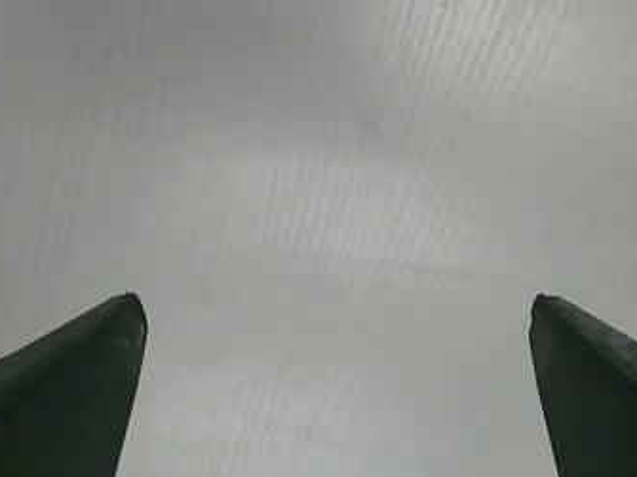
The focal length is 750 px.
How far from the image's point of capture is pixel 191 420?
33.7cm

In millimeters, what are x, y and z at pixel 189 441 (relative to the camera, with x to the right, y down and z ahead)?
(-59, 92, 343)

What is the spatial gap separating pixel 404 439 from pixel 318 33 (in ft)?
0.63

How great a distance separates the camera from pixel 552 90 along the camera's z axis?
277mm

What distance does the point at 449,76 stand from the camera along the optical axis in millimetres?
273

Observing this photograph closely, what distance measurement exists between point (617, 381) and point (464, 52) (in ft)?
0.62

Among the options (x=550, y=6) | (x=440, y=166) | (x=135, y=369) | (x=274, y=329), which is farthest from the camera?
(x=274, y=329)

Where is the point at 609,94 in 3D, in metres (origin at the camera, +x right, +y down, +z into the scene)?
(0.111, -0.055, 0.278)

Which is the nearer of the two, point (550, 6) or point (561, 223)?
point (550, 6)

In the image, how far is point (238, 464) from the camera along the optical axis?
0.35 metres

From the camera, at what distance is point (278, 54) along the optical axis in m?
0.27

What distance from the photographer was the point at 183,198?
29.0 centimetres

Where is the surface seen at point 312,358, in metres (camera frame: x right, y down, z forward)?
(-0.002, 0.052, 0.326)

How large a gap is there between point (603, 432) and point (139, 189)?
0.708 feet

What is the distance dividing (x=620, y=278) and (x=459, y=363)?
79 millimetres

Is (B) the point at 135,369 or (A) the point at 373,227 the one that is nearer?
(B) the point at 135,369

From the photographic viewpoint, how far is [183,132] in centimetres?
27.8

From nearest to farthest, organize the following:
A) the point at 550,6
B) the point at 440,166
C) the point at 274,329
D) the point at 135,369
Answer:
the point at 135,369
the point at 550,6
the point at 440,166
the point at 274,329

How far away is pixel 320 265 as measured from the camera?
1.002ft

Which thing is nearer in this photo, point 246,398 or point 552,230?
point 552,230

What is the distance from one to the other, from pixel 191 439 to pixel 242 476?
0.03m

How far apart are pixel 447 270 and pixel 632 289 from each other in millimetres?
83

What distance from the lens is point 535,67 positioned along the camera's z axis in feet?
0.90
